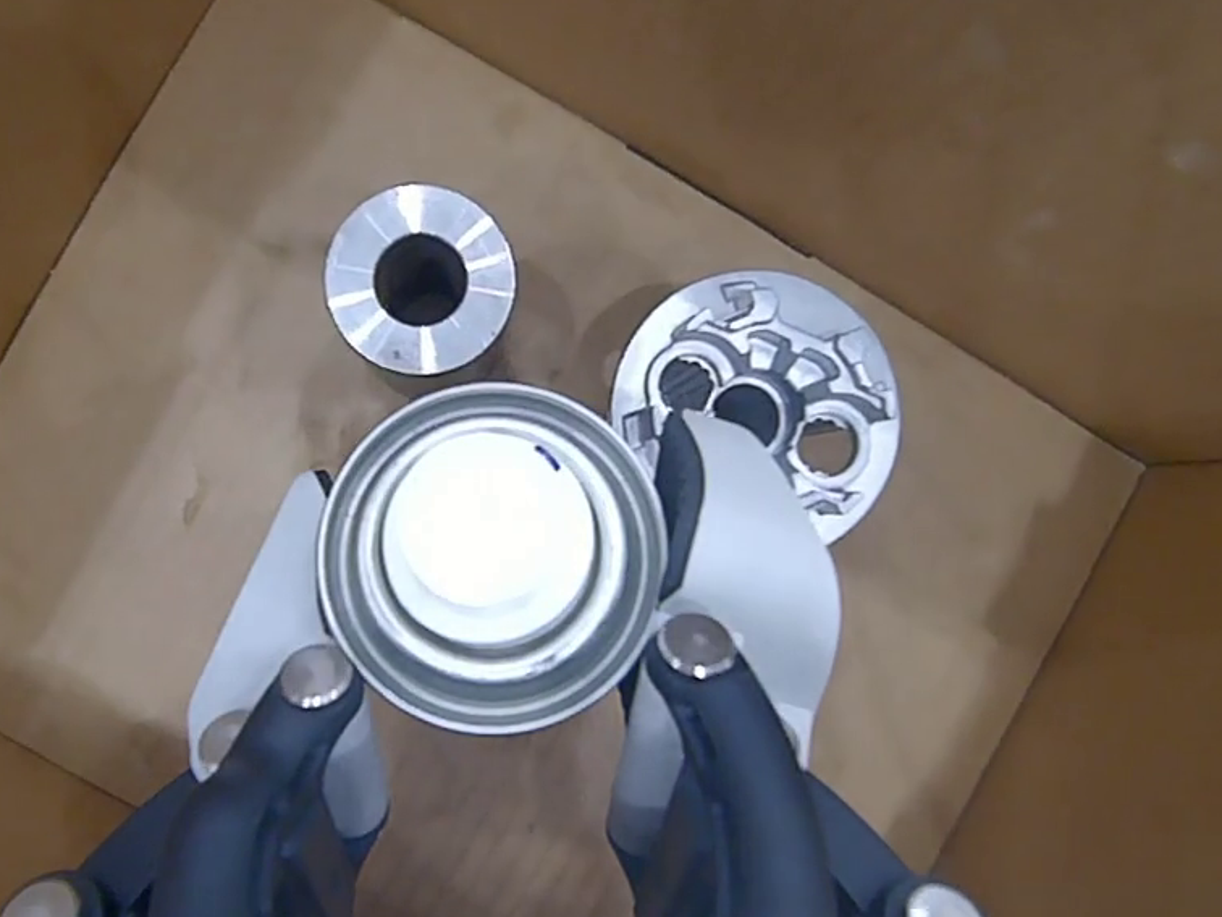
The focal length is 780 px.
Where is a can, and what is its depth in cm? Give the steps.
Pixel: (492, 621)
Edge pixels: (452, 728), (527, 387)
Apparent size = √((527 − 452)² + (728 − 387)²) = 349 px
Physical size ≈ 4.0 cm
Depth = focal length × physical size / apparent size = 780 × 4.0 / 349 = 8.9 cm
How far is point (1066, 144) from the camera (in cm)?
12.6
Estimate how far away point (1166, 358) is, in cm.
16.6
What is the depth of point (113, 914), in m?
0.07
